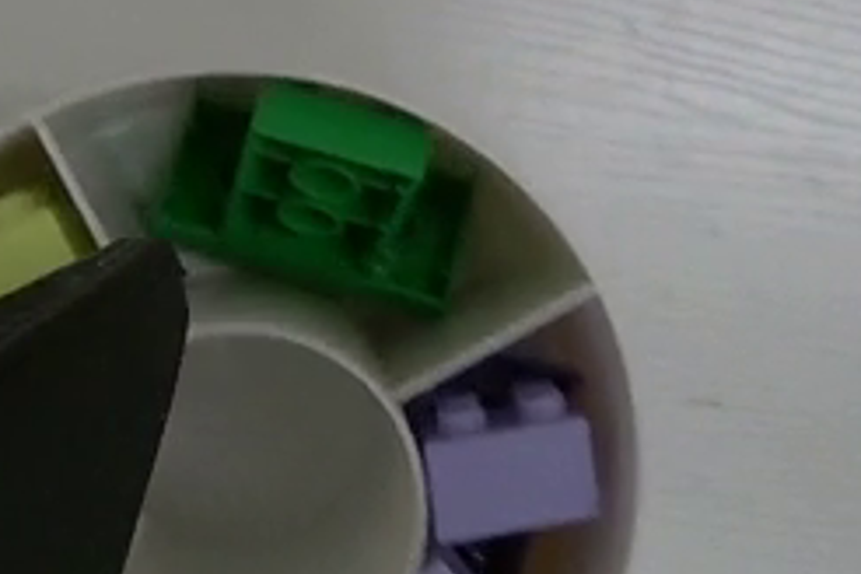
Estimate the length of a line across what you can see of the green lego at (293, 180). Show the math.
Actual size ≈ 6.3 cm
Edge pixels: (179, 146), (460, 231)
Apparent size = √((460 - 179)² + (231 - 146)²) = 294 px
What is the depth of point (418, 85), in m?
0.340
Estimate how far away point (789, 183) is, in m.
0.363
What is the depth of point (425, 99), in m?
0.341
